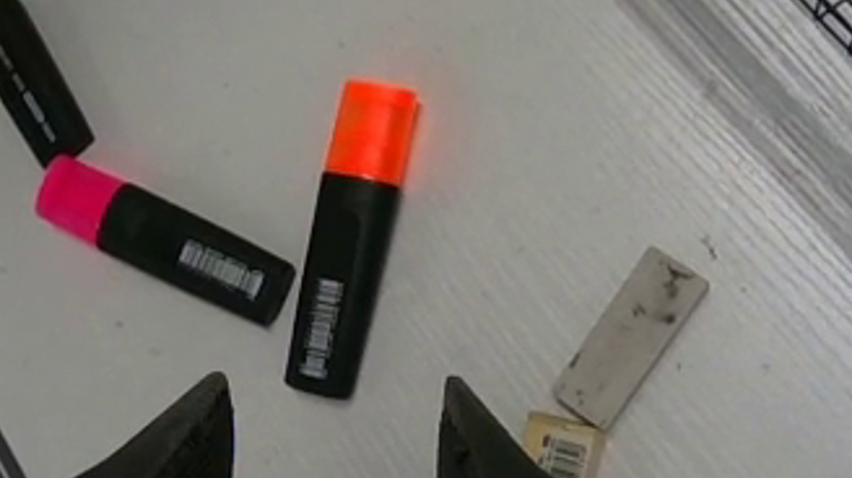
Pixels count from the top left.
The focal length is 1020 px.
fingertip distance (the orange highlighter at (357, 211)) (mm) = 190
